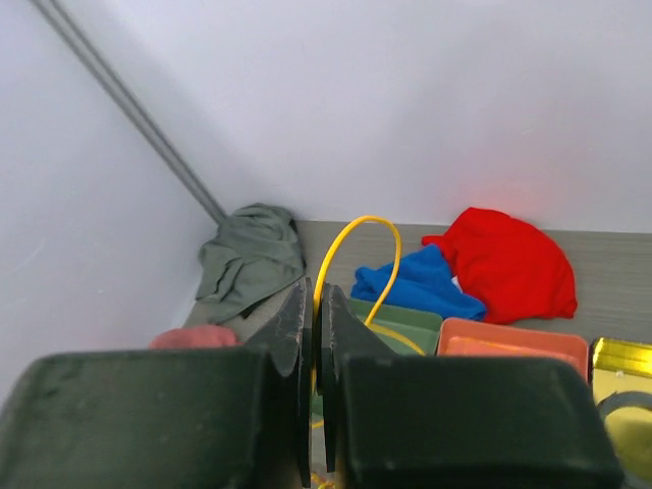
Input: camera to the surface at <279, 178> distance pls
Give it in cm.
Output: About 81.1 centimeters.
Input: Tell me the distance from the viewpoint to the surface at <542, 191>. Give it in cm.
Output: About 61.9 centimeters.
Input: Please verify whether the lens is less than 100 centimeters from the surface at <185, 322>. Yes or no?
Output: Yes.
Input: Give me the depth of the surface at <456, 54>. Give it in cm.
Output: About 49.3 centimeters.
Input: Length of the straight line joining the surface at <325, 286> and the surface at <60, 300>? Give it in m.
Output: About 0.710 meters.
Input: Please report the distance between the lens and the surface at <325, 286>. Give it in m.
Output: About 0.136 meters.
